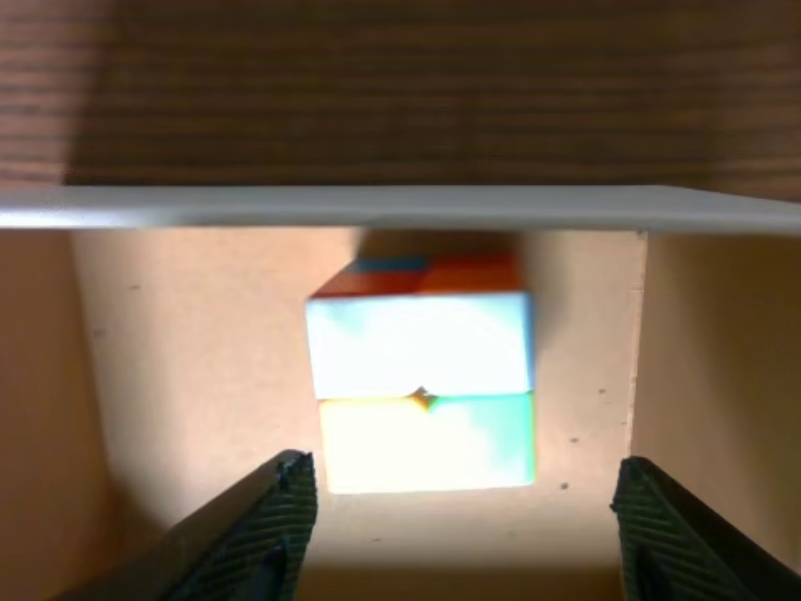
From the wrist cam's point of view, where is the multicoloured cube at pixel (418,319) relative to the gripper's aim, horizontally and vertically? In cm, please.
1.0 centimetres to the left and 1.7 centimetres up
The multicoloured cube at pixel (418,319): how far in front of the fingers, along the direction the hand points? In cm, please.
About 3.6 centimetres
